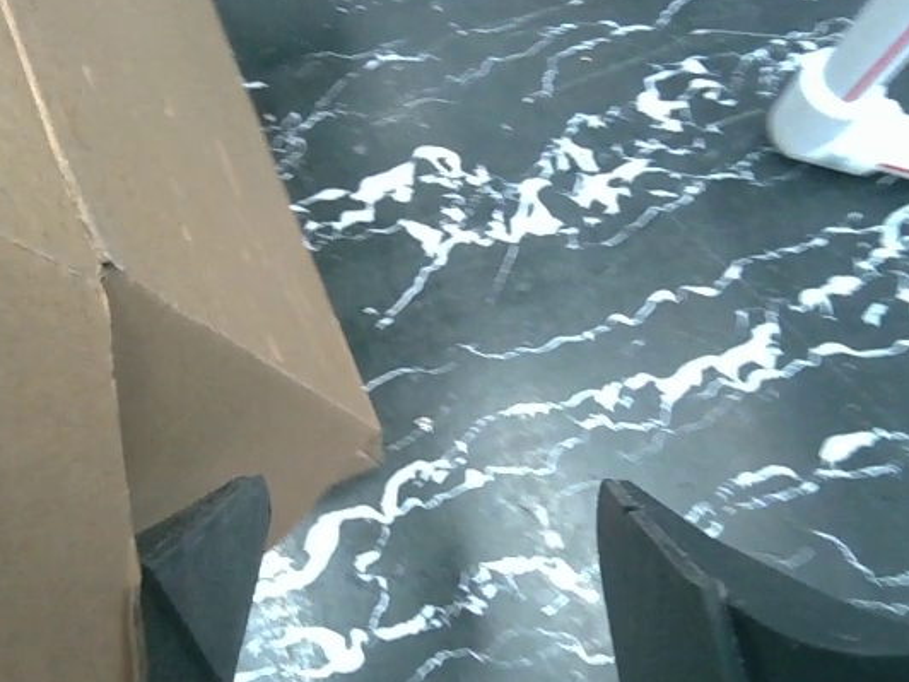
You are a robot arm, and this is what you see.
<question>left or right to line up w/ the brown corrugated cardboard box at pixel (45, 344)?</question>
<answer>Left.</answer>
